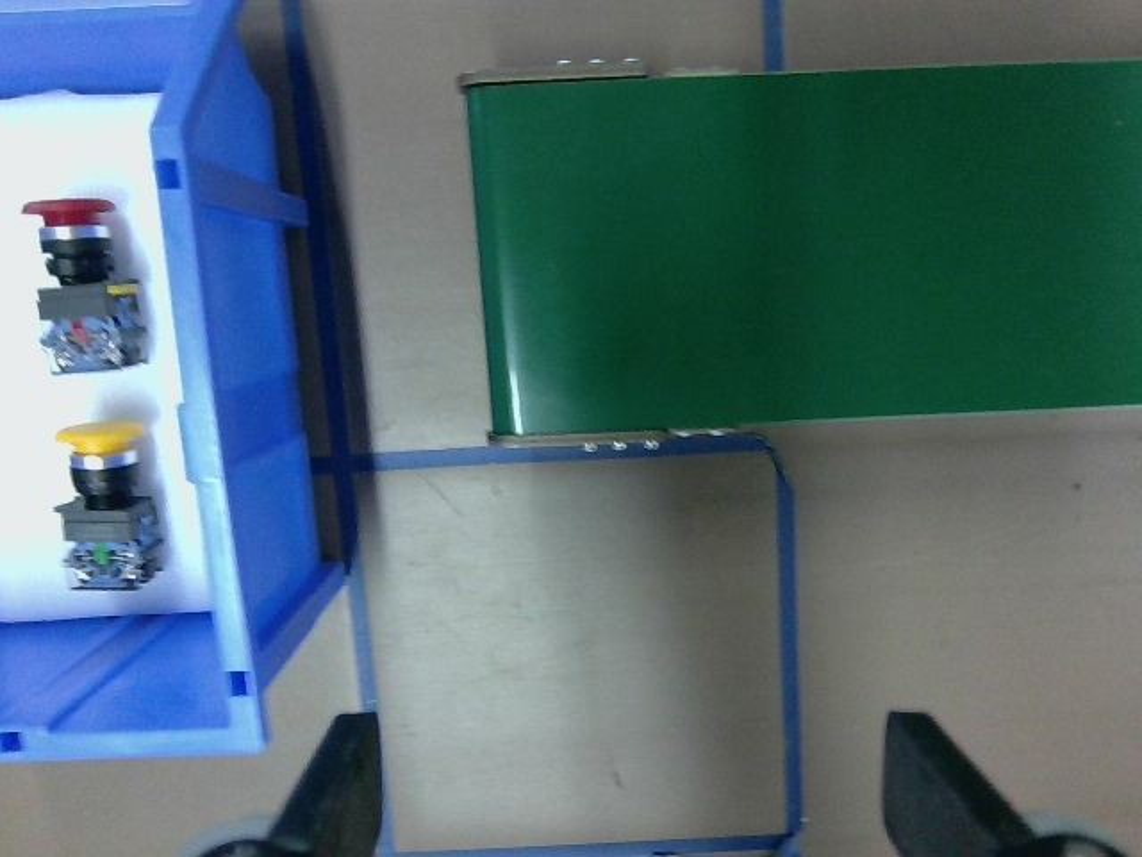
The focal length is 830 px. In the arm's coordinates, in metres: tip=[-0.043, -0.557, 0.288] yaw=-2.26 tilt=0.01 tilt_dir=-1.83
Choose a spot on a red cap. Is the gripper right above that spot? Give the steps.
Red cap: at (61, 213)
Going straight down, the gripper lands at: (598, 478)
Error right in the image ≈ -0.238 m
Error up in the image ≈ 0.135 m
Image right, in the arm's axes = (cos(yaw), sin(yaw)) = (cos(-2.26), sin(-2.26)) = (-0.636, -0.772)
Image up, in the arm's axes = (-sin(yaw), cos(yaw)) = (0.772, -0.636)
Move = error right × image right + error up × image up = -0.238 × (-0.636, -0.772) + 0.135 × (0.772, -0.636) = (0.256, 0.098) m
New position = tip + move = (-0.043, -0.557) + (0.256, 0.098) = (0.213, -0.459) m
Length of the move = √(0.256² + 0.098²) = 0.274 m
Lined up (within 0.02 m)? 0.274 ≥ 0.02, so no
